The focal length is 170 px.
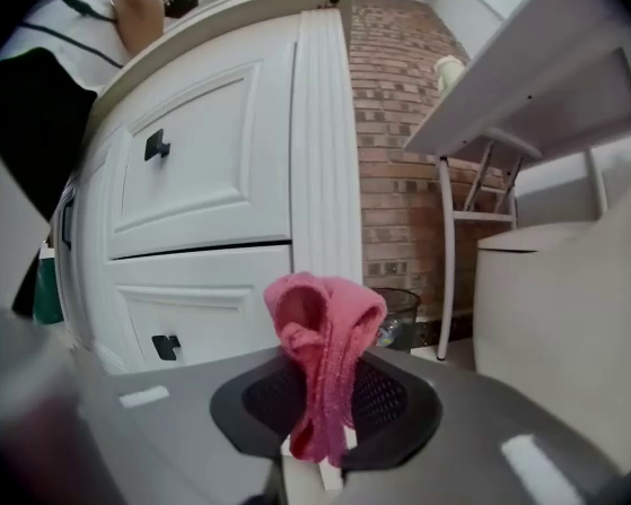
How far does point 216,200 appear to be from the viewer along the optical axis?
13.2cm

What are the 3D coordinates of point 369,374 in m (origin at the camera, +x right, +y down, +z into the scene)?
(0.026, 0.061, 0.072)

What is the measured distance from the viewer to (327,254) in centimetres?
12.2

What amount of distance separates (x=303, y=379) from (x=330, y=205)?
0.114 m

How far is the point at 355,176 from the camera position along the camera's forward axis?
118mm

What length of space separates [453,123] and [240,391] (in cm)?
57.1

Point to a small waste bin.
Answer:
[397,312]

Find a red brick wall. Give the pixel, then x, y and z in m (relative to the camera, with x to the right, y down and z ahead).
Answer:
[392,138], at (0.293, -0.453, 0.560)

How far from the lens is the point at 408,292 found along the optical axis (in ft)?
1.831

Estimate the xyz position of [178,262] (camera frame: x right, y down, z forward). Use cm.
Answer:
(-12.7, 0.9, 13.8)

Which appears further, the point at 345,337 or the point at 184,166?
the point at 184,166

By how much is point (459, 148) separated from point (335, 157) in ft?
1.784

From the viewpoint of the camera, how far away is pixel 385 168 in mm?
571

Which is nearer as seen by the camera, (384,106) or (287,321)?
(287,321)

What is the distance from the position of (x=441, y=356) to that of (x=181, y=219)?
785mm

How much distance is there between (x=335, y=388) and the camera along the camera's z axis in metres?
0.078

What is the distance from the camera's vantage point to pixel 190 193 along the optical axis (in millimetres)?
138

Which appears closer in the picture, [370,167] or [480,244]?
[480,244]

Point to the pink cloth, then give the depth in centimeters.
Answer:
[324, 334], 8.0 centimeters

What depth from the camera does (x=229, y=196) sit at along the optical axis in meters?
0.130
